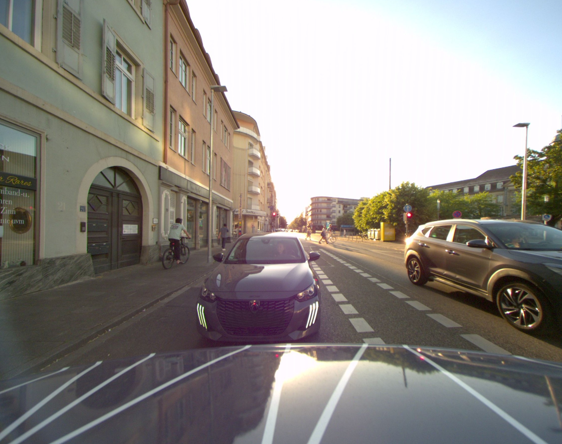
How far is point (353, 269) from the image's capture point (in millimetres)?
8680

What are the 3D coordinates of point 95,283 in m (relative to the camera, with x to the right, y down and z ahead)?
(-4.95, 1.67, 6.25)

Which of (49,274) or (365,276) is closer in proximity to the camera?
(49,274)

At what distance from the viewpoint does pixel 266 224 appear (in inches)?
2260

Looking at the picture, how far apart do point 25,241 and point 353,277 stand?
26.6ft

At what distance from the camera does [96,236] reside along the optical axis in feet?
22.0

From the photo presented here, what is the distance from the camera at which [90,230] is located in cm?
646

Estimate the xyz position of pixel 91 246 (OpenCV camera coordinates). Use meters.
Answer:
(-5.25, 0.69, 6.49)

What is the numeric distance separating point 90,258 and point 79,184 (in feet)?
6.50

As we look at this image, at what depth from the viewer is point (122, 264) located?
25.2ft

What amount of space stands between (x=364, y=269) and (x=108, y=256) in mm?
8697

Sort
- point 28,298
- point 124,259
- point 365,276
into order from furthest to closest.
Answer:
point 124,259, point 365,276, point 28,298

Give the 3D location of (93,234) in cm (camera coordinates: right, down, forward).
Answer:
(-521, 37, 653)

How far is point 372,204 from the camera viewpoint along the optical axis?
35197 mm

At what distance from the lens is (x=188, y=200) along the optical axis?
12.9 m

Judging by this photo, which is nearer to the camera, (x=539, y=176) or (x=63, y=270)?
(x=63, y=270)

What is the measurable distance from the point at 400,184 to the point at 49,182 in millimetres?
31053

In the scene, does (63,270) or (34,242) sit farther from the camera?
(63,270)

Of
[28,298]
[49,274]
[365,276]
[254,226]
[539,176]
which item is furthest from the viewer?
[254,226]

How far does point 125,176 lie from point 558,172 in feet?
71.6

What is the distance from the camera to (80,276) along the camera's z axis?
19.0 feet

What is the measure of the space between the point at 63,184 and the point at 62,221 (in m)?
0.85

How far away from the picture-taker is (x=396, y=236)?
91.6ft
